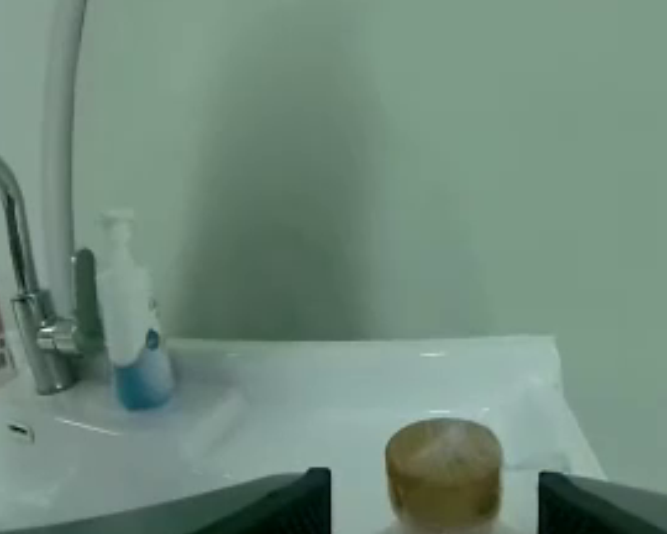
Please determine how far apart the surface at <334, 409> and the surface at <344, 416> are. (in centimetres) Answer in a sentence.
The vector from the surface at <334, 409> to the surface at <344, 416> has a length of 1.2 centimetres.
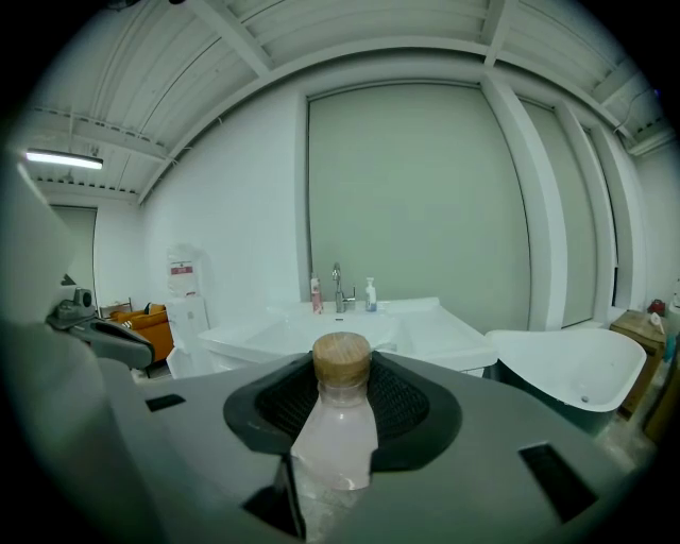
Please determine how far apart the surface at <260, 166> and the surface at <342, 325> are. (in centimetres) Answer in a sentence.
The vector from the surface at <260, 166> to the surface at <342, 325> has a length of 117.2 centimetres.
